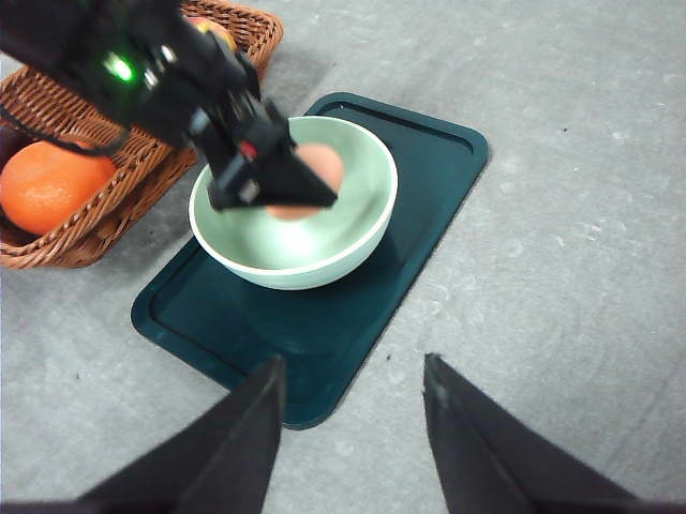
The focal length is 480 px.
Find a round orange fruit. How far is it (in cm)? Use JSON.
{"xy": [48, 181], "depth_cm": 33.2}
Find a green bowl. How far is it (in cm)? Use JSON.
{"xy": [308, 252], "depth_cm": 34.4}
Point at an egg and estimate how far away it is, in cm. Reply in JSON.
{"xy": [317, 155], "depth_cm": 30.1}
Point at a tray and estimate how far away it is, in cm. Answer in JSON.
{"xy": [222, 323], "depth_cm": 32.8}
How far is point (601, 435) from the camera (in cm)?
26.6
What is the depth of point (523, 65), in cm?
44.3
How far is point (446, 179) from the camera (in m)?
0.375
